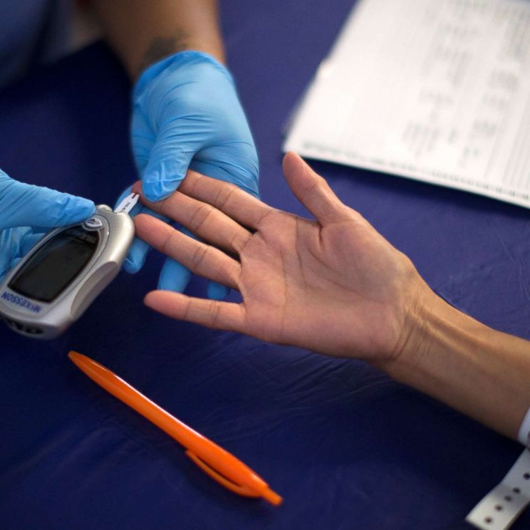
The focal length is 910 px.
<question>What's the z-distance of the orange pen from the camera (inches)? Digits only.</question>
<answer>19.1</answer>
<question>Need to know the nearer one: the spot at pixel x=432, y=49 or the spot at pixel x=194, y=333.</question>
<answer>spot at pixel x=194, y=333</answer>
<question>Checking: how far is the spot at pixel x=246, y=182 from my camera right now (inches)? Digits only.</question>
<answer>22.7</answer>
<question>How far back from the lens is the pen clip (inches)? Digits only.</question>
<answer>18.8</answer>
